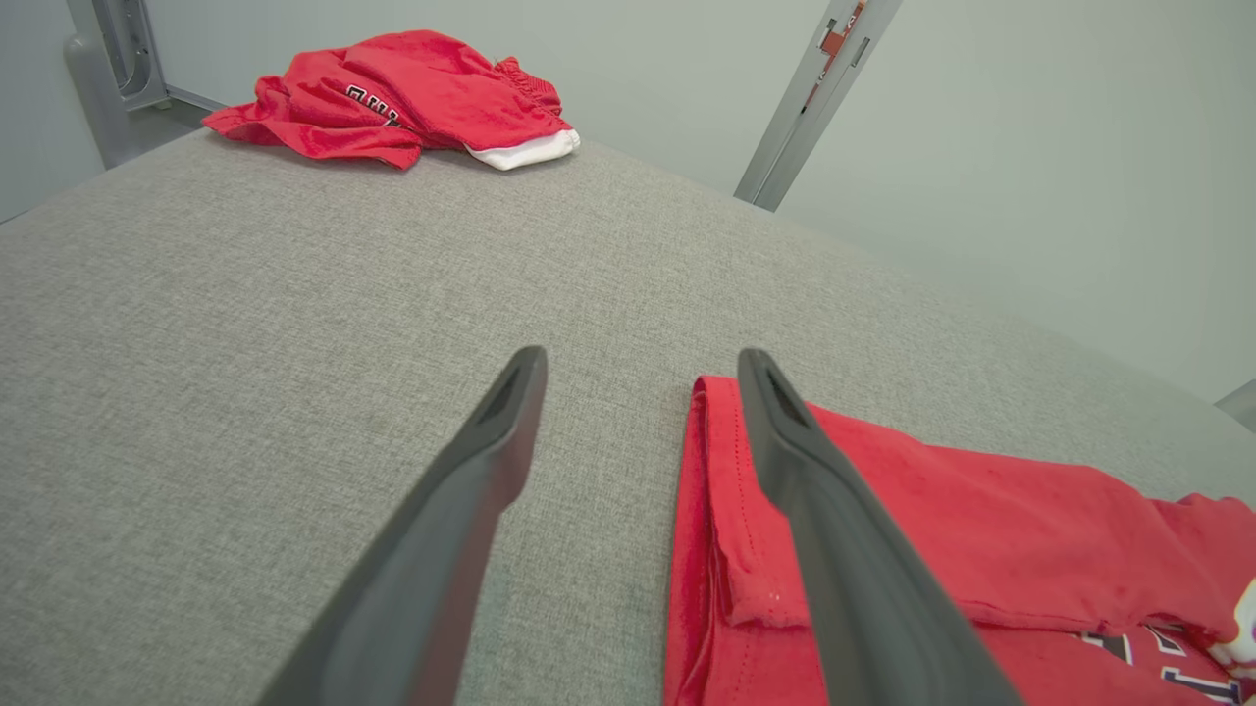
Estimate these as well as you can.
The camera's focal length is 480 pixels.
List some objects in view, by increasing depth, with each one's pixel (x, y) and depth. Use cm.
- red folded shirt: [1083, 587], 20.1 cm
- red folded shirt: [389, 98], 29.8 cm

